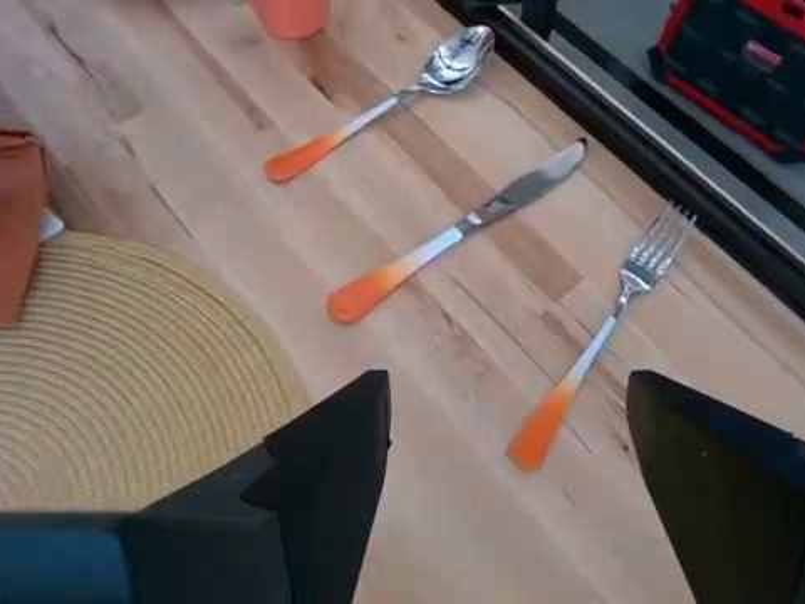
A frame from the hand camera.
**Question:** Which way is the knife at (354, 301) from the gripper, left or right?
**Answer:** Left

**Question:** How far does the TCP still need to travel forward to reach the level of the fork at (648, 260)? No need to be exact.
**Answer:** ~27 cm

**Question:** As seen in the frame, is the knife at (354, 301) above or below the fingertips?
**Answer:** Above

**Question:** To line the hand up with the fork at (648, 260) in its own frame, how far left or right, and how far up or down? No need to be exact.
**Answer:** Right by 11 cm, then down by 5 cm

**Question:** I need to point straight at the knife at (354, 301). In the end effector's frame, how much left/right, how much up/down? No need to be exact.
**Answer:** Left by 8 cm, then down by 6 cm

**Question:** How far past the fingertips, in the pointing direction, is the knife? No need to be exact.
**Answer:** ~23 cm

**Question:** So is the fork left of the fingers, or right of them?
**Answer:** Right

